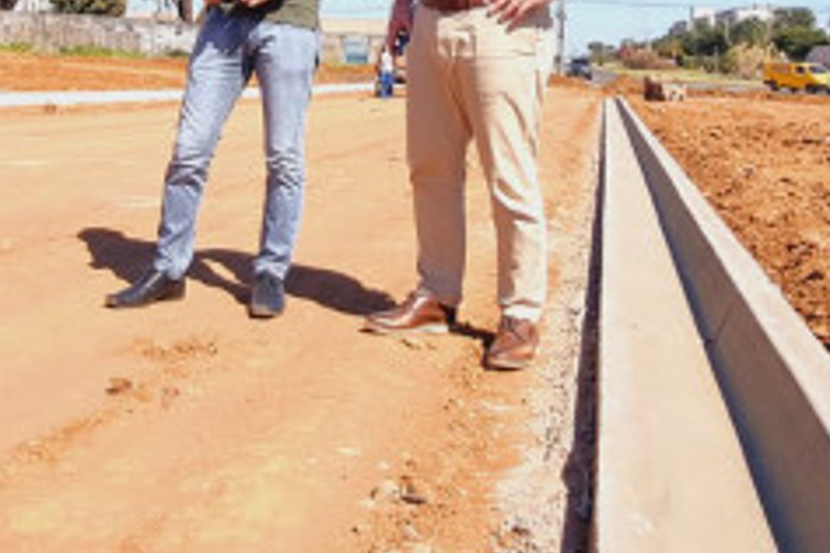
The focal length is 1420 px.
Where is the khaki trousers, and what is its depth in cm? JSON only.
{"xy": [488, 120], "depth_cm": 355.8}
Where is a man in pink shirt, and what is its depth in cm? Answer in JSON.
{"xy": [495, 12], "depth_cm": 351.4}
